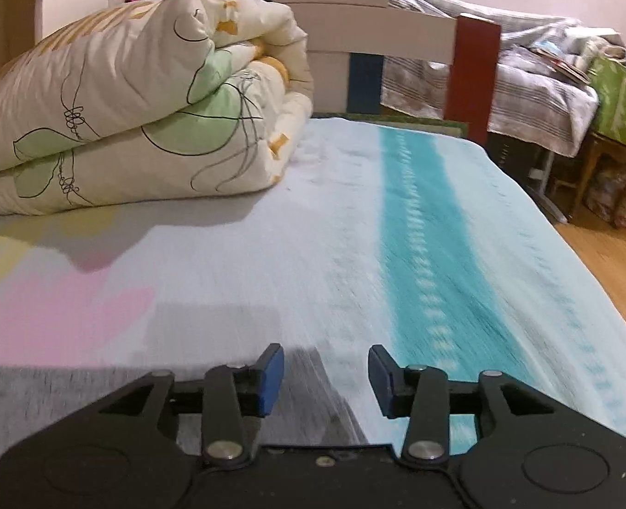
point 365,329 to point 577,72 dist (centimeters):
123.0
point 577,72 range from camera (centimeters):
78.1
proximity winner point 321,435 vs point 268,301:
point 321,435
